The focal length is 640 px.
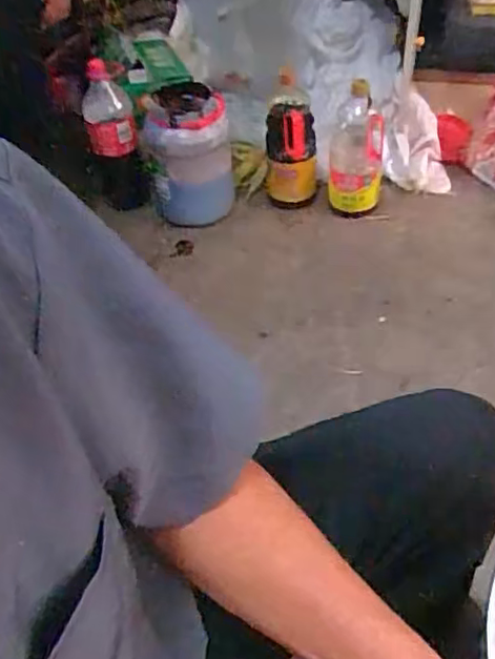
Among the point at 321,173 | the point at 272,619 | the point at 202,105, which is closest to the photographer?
the point at 272,619

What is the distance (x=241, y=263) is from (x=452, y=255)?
16.68 inches

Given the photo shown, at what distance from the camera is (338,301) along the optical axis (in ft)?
3.880

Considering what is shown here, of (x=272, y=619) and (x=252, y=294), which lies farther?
(x=252, y=294)

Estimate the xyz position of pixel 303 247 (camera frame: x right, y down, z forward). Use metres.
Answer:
(0.114, -0.168, 1.292)

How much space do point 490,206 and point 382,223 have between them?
245 millimetres

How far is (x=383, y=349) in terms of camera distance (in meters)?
1.138

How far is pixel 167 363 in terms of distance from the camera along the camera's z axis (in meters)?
0.316

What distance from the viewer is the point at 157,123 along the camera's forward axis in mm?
1203

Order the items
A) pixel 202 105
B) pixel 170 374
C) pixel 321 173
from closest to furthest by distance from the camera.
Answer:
pixel 170 374 → pixel 202 105 → pixel 321 173

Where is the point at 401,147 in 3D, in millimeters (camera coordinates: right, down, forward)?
(356, -419, 1445)

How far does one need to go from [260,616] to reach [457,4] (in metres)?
1.357

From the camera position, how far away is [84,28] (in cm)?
134.4

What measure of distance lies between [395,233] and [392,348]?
1.006 ft

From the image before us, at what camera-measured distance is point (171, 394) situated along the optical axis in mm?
322

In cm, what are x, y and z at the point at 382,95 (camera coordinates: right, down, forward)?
(31.2, -54.4, 145.4)

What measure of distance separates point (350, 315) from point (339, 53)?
2.145ft

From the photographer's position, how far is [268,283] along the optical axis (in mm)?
1223

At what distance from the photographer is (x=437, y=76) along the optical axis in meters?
1.472

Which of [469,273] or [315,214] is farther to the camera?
[315,214]

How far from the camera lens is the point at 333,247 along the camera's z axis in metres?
1.293

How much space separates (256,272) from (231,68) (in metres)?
0.715

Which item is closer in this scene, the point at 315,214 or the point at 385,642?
the point at 385,642
